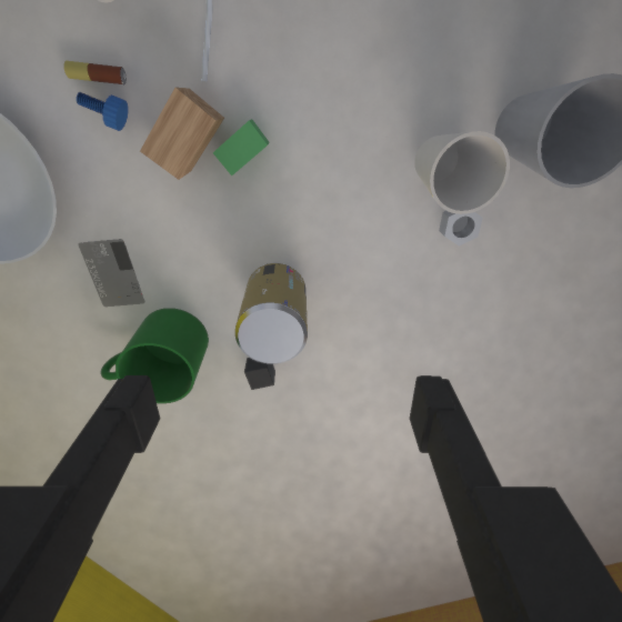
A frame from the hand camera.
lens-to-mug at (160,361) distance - 20.3 inches
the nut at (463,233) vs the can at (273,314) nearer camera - the can
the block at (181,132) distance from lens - 13.4 inches
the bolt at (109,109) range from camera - 13.7 inches
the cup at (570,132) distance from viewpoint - 14.3 inches
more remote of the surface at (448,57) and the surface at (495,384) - the surface at (495,384)
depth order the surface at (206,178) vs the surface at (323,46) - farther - the surface at (206,178)
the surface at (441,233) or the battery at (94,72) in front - the battery at (94,72)
